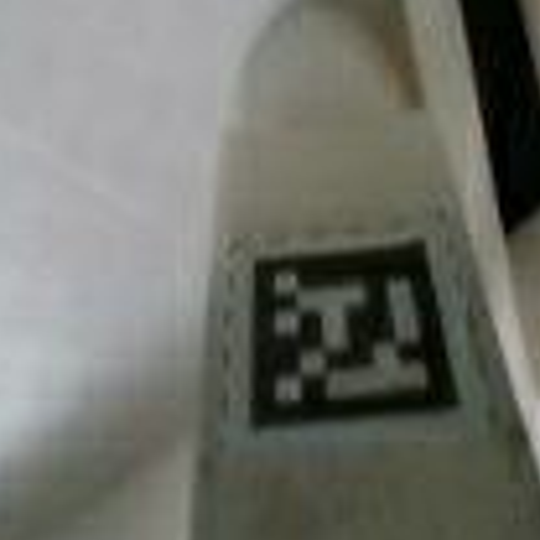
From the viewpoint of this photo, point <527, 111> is 138 mm away.
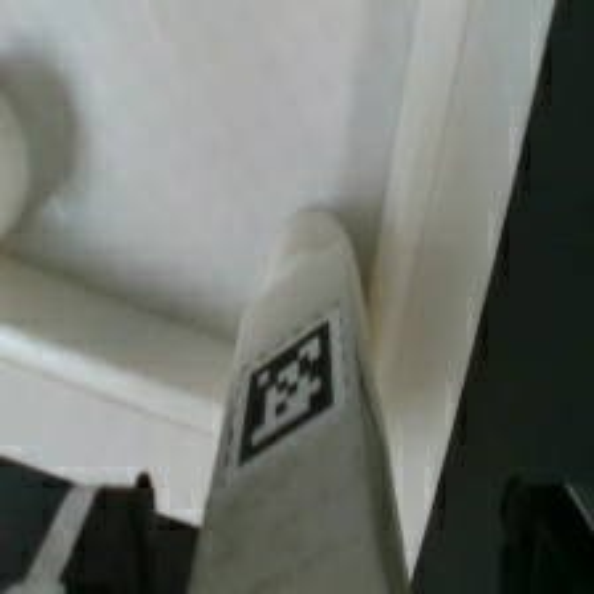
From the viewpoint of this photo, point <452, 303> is 122 mm away.
